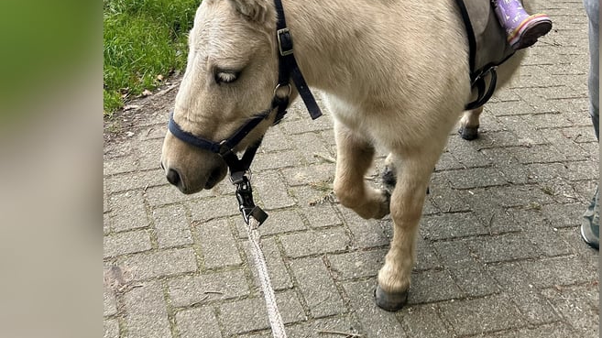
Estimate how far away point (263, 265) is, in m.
2.729
